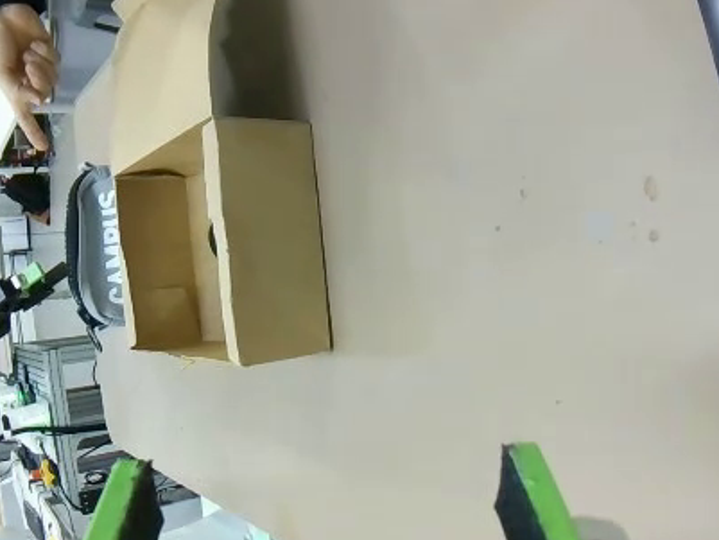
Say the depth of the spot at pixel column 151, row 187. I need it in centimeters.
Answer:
65.6 cm.
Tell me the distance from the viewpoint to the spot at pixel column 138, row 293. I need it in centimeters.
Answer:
64.6 cm.
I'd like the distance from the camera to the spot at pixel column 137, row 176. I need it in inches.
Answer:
25.4 in.
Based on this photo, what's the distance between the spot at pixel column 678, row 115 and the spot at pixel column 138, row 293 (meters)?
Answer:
0.542 m.
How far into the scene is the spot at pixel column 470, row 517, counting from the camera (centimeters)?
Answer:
39.7 cm.
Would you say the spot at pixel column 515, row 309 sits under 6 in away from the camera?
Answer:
Nope.
